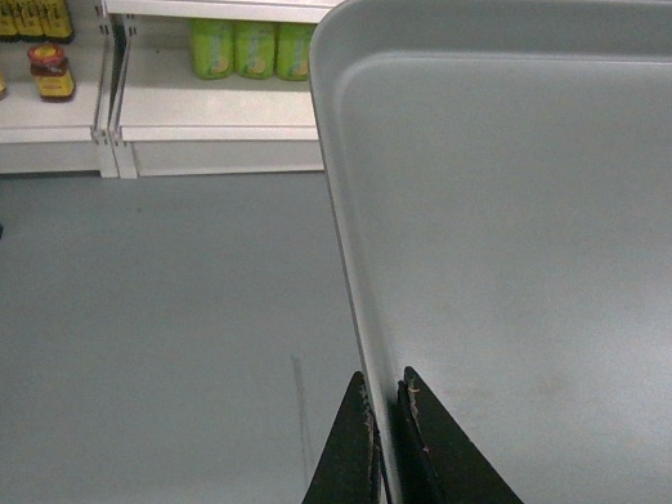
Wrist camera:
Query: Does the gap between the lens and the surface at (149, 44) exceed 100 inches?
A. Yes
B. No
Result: B
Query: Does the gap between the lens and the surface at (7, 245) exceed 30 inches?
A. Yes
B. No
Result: A
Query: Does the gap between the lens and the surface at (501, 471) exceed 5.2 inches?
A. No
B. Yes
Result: A
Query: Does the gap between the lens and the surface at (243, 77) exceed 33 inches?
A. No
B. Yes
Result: B
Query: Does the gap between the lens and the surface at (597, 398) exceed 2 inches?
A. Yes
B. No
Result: A
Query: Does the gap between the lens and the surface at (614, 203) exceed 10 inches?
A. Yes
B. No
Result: B
